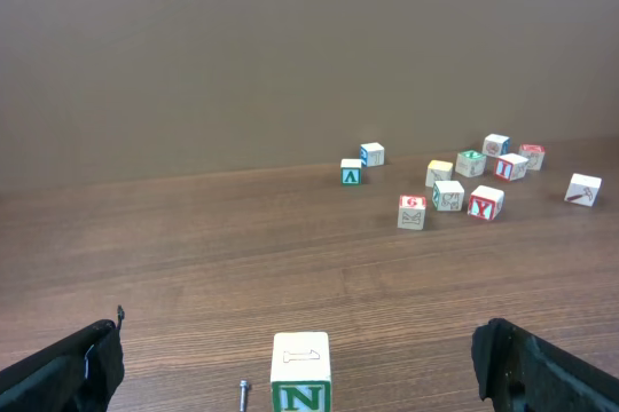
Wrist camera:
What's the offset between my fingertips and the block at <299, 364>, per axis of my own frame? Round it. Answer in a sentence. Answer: The fingertips will meet the block at <299, 364> after a gripper-frame move of 0 cm to the left, 8 cm down and 6 cm forward.
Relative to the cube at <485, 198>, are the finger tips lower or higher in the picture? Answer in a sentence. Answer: The finger tips are lower in the picture.
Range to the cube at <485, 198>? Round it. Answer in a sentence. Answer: The cube at <485, 198> has a depth from the camera of 45 cm.
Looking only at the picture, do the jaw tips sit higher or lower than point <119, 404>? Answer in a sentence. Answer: In the picture, the jaw tips appear higher than point <119, 404>.
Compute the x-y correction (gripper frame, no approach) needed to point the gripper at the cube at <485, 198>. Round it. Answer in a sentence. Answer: To line the gripper up with the cube at <485, 198> in its own frame, it should move 22 cm to the right and 12 cm down.
